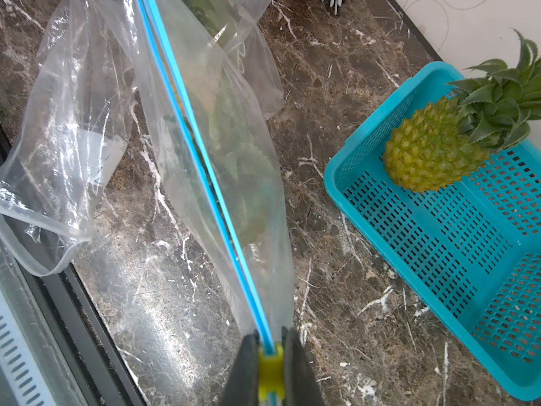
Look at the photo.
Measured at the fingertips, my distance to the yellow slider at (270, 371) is 12 millimeters.
